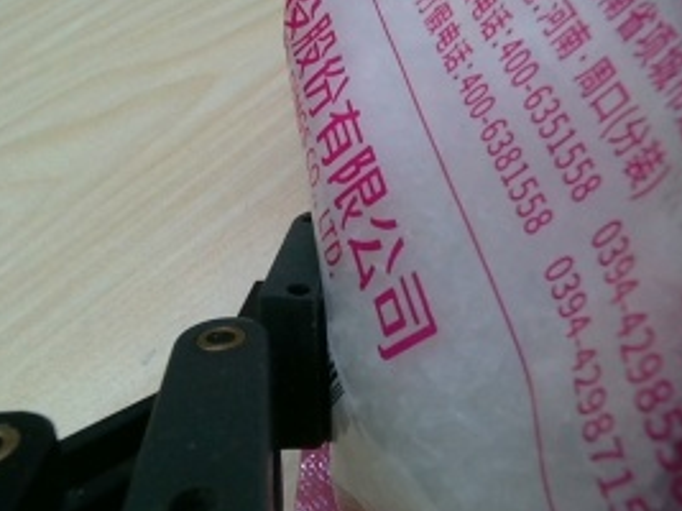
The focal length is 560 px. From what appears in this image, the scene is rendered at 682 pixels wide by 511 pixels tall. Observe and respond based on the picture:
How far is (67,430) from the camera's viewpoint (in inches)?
5.22

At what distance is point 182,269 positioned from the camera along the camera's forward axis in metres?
0.150

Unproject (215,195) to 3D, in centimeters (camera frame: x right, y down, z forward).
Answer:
(-3.5, -1.7, 16.1)

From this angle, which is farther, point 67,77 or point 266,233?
point 67,77

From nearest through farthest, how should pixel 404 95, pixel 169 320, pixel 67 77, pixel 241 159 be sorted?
pixel 404 95 → pixel 169 320 → pixel 241 159 → pixel 67 77

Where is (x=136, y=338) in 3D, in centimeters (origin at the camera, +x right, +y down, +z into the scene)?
(-4.9, 2.0, 14.2)

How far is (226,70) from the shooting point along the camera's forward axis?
187 mm

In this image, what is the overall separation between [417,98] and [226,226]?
9.9cm

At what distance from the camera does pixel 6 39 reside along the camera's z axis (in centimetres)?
20.8

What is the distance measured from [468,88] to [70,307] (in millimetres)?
124

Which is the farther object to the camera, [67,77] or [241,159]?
[67,77]

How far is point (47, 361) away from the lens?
0.142 meters

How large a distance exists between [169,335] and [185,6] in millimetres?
129

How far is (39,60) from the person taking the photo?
0.656ft

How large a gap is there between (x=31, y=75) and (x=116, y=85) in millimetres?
31

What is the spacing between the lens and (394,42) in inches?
2.73

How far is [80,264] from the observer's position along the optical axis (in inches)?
6.11

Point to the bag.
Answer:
(634, 238)
